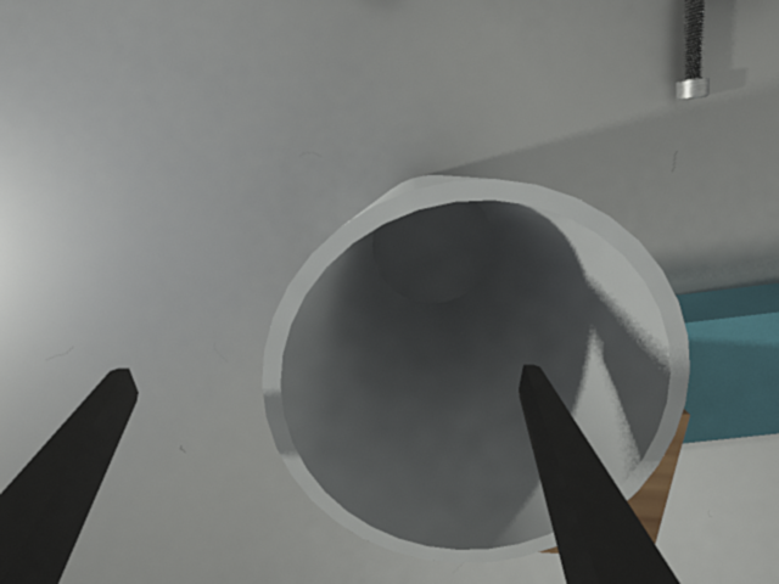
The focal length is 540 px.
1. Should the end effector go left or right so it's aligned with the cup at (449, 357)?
Right
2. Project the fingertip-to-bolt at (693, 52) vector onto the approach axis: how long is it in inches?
4.2 inches
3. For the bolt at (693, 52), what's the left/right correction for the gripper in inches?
Right 4.2 inches
